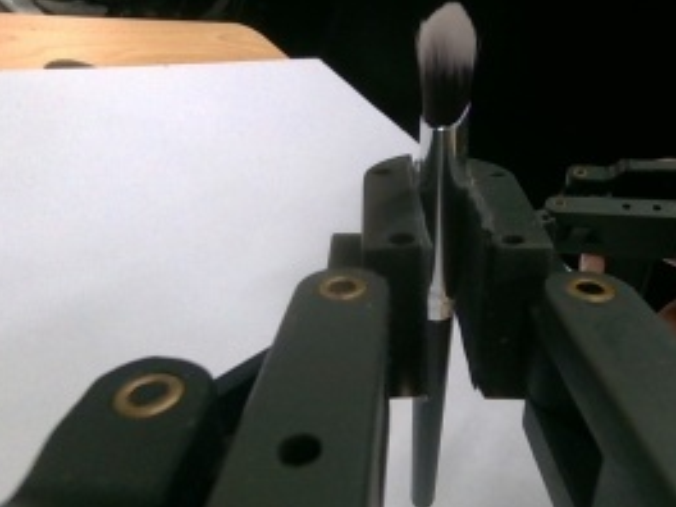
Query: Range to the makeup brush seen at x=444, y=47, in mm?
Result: Approximately 85 millimetres.
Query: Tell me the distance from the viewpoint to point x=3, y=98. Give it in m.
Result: Approximately 0.344 metres.
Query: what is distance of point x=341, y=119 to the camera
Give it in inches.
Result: Approximately 20.8 inches.
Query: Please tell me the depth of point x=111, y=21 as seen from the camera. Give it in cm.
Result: Approximately 51.1 centimetres.
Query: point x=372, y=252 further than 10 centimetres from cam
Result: No.
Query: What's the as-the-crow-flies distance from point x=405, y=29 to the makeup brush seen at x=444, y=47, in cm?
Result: Approximately 135.6 centimetres.
